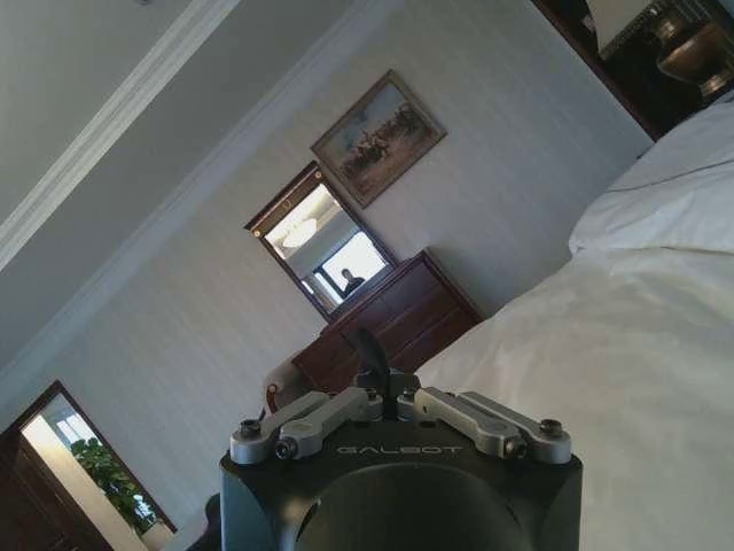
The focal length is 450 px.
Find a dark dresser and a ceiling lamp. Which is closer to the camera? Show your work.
Dark dresser: pixel (416, 312), depth: about 284.2 cm
Ceiling lamp: pixel (304, 230), depth: about 338.1 cm
Comparison: 284.2 < 338.1
Closer: dark dresser
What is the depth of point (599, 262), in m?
1.01
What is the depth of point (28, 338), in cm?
370.0
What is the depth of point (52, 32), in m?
1.89
